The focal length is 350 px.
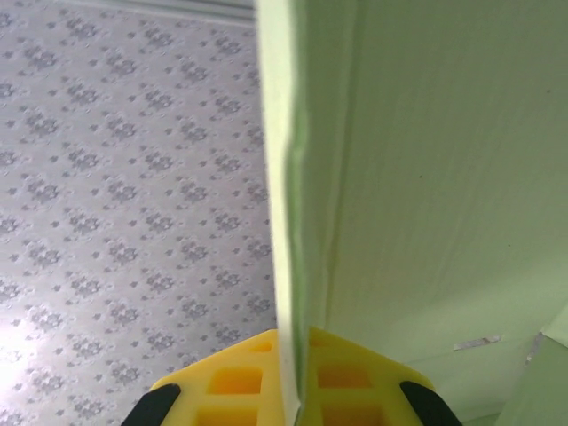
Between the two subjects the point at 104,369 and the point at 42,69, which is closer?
the point at 42,69

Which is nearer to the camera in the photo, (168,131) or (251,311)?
(168,131)

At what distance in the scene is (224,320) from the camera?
70.1cm

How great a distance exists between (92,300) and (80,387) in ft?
0.54

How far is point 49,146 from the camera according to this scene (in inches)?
23.85

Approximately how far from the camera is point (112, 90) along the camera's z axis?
628 mm

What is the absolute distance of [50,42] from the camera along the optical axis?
0.60 meters

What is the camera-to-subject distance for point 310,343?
8.1cm

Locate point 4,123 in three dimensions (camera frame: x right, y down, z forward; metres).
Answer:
(-0.479, -0.153, 0.586)

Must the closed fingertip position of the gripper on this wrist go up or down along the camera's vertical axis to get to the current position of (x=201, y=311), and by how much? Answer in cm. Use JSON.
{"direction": "down", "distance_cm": 16.1}

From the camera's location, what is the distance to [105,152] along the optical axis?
2.067ft

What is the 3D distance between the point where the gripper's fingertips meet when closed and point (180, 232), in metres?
0.61

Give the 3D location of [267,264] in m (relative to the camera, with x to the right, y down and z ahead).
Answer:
(-0.037, 0.107, 0.719)

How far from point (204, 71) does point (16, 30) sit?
31.3cm

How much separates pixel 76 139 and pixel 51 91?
90mm

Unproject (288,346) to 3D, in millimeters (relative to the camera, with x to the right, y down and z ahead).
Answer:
(1, 30, 77)

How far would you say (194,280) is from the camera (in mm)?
682

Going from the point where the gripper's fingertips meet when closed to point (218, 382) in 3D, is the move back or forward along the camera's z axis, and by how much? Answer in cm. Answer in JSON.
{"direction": "back", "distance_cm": 2.3}

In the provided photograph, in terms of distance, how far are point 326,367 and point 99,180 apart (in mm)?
663

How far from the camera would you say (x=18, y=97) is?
23.21 inches

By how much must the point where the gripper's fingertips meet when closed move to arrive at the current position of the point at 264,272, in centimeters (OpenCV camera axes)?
(-4.3, 8.8, 62.5)

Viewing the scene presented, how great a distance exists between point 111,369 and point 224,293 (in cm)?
25.0

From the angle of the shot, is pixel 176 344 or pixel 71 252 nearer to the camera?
pixel 71 252

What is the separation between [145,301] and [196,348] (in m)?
0.14

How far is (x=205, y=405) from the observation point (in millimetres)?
59
